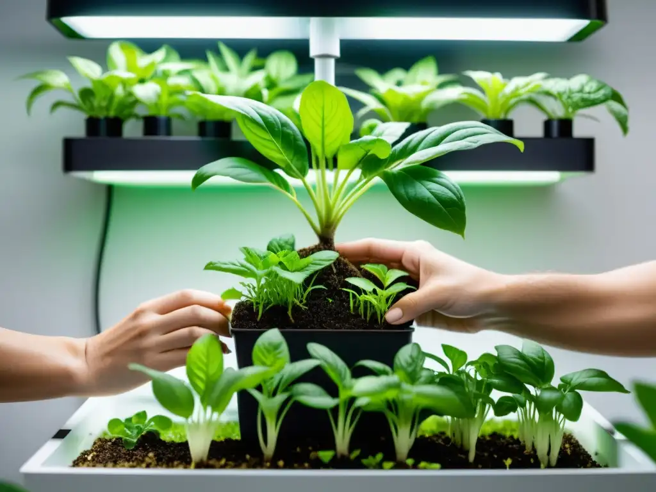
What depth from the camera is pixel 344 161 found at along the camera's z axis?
0.62m

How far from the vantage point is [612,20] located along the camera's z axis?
1.18 m

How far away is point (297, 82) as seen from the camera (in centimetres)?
108

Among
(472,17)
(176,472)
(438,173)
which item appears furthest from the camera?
(472,17)

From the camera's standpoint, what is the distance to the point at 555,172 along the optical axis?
3.28ft

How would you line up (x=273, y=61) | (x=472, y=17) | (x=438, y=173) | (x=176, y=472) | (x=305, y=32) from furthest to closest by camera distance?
1. (x=273, y=61)
2. (x=305, y=32)
3. (x=472, y=17)
4. (x=438, y=173)
5. (x=176, y=472)

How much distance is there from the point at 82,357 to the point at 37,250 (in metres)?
0.47

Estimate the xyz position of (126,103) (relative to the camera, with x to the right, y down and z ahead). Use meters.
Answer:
(-0.34, -0.24, 1.02)

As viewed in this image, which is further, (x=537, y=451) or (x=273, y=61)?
(x=273, y=61)

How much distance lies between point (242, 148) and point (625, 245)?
79cm

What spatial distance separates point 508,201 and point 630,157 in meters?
0.25

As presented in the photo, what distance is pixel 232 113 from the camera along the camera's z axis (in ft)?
3.31

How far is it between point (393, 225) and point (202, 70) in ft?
1.54

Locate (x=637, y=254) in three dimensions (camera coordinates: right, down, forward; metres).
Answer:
(0.63, 0.02, 1.21)

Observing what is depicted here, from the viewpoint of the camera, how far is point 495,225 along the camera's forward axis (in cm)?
121

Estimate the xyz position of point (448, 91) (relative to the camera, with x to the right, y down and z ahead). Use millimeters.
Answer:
(200, -256, 999)

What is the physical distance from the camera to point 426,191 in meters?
0.58

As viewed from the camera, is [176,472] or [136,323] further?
[136,323]

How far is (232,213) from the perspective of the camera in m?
1.20

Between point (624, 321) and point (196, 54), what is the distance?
2.94ft

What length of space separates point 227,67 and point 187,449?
2.36 ft

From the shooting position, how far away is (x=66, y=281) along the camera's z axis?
120 centimetres

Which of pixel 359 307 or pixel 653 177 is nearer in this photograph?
pixel 359 307
